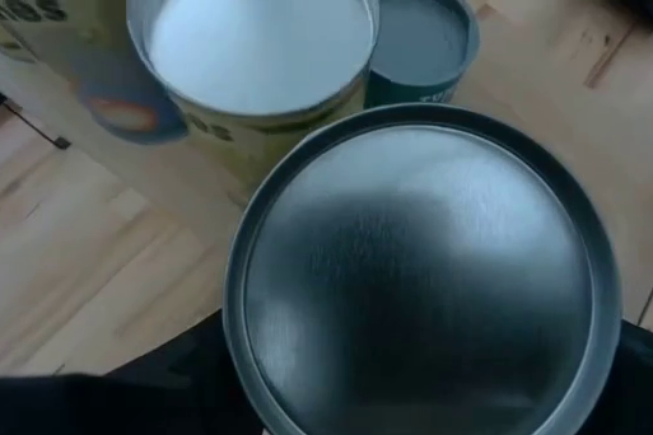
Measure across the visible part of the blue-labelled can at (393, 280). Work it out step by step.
True size ≈ 7.0 cm
Endpoints: (227, 280), (617, 280)
Size in pixels = 617 - 227 = 390 px
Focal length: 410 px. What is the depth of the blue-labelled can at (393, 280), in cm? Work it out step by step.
Distance = focal length · true size / size in pixels = 410 · 7.0 / 390 = 7.4 cm
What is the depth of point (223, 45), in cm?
11.0
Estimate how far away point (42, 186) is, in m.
0.333
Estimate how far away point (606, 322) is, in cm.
7.2
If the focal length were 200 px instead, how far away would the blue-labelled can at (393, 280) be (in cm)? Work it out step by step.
Distance = focal length · true size / size in pixels = 200 · 7.0 / 390 = 3.6 cm
